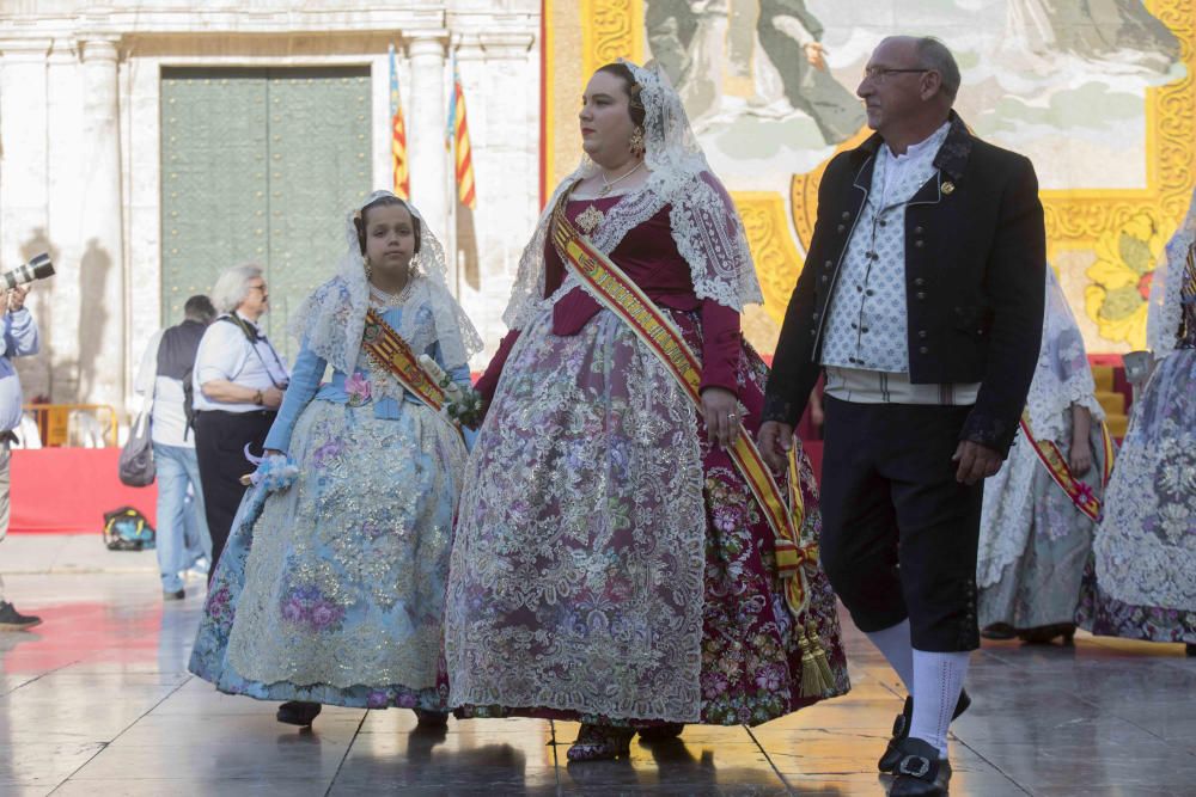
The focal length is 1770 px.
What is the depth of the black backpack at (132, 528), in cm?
1089.8
